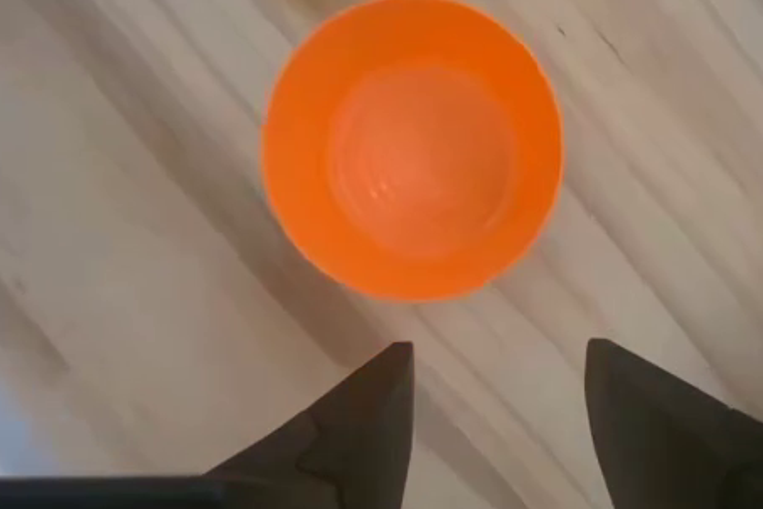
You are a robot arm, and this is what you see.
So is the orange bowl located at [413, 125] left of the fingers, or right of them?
left
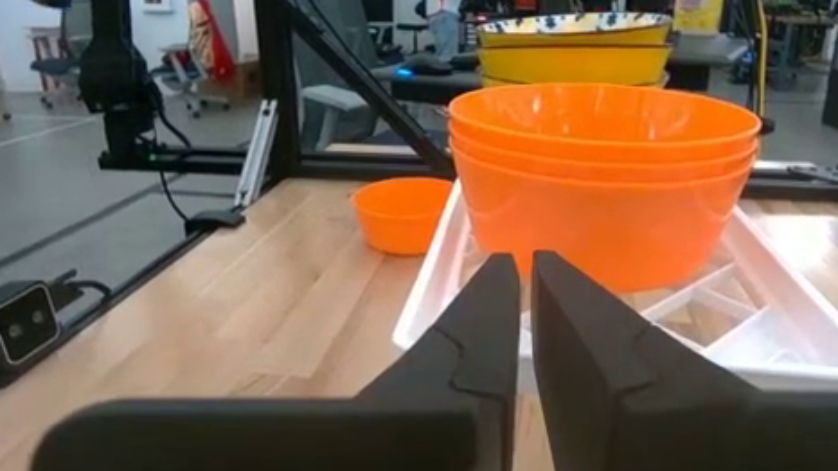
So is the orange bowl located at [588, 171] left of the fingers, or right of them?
right
